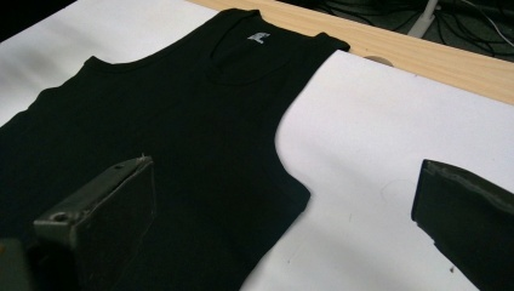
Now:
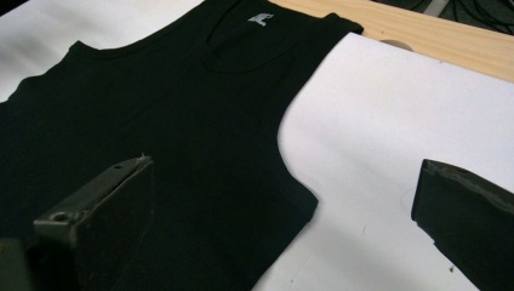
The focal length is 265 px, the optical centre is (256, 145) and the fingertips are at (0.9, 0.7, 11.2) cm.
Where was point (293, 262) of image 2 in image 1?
[290, 246]
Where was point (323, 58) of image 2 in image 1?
[314, 72]
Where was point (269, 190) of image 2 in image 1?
[268, 186]
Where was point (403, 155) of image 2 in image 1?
[384, 155]
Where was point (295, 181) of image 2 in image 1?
[290, 177]
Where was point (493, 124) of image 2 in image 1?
[461, 129]
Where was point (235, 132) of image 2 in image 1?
[237, 136]
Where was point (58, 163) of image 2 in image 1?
[78, 164]
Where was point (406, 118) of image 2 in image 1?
[387, 123]
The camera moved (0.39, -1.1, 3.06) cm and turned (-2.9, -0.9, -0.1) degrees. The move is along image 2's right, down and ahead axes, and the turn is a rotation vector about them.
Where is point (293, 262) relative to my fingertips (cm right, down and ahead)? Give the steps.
Match in image 1: (290, 246)
Lens distortion: small
Without the rotation = (290, 246) rotated by (2.9, 0.9, 0.1) degrees = (293, 231)
Parallax in y = 231 - 262 = -31 px
Pixels from centre = 231 - 145 = 86 px
Depth = (focal length * move down - pixels from centre * move ahead) / parallax = (265 * (-1.1) - 86 * 3.06) / (-31) = (-291.5 - 263.16) / (-31) = -554.66 / (-31) = 17.9 cm
Right of the camera = (x - centre x) * depth / focal length = (293 - 256) * 17.9 / 265 = 2.5 cm
Down from the camera = (y - centre y) * depth / focal length = (262 - 145) * 17.9 / 265 = 7.9 cm
From the fingertips = (right, down, depth) - fingertips = (2.5, 7.9, 17.9) - (0.9, 0.7, 11.2) = (1.6, 7.2, 6.7) cm
Between the fingers? no
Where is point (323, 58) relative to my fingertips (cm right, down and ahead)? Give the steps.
Match in image 1: (314, 72)
Lens distortion: small
Without the rotation = (314, 72) rotated by (2.9, 0.9, 0.1) degrees = (319, 57)
Parallax in x = 319 - 323 = -4 px, too small to triangulate
Estimated depth ~ 27.2 cm
Right of the camera = (x - centre x) * depth / focal length = (323 - 256) * 27.2 / 265 = 6.9 cm
Down from the camera = (y - centre y) * depth / focal length = (58 - 145) * 27.2 / 265 = -8.9 cm
From the fingertips = (right, down, depth) - fingertips = (6.9, -8.9, 27.2) - (0.9, 0.7, 11.2) = (6.0, -9.6, 16.0) cm
Between the fingers? no
